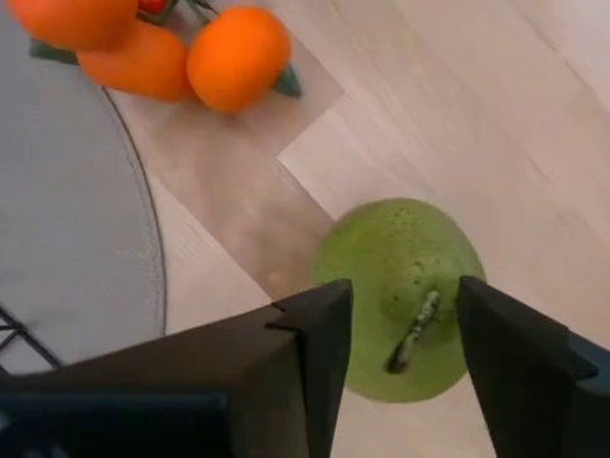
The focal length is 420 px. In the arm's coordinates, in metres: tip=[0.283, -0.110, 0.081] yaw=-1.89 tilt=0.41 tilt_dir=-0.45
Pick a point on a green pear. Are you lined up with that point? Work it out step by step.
Green pear: pixel (395, 299)
Going straight down, the gripper lands at: (402, 298)
Offset right in the picture ≈ -0.002 m
Offset up in the picture ≈ 0.000 m
Picture right, in the arm's axes = (cos(yaw), sin(yaw)) = (cos(-1.89), sin(-1.89)) = (-0.314, -0.949)
Picture up, in the arm's axes = (-sin(yaw), cos(yaw)) = (0.949, -0.314)
Move = offset right × picture right + offset up × picture up = -0.002 × (-0.314, -0.949) + 0.000 × (0.949, -0.314) = (0.001, 0.002) m
Goal = tip + move = (0.283, -0.110) + (0.001, 0.002) = (0.284, -0.108) m
Length of the move = √(0.001² + 0.002²) = 0.002 m
Lined up (within 0.02 m)? 0.002 < 0.02, so yes
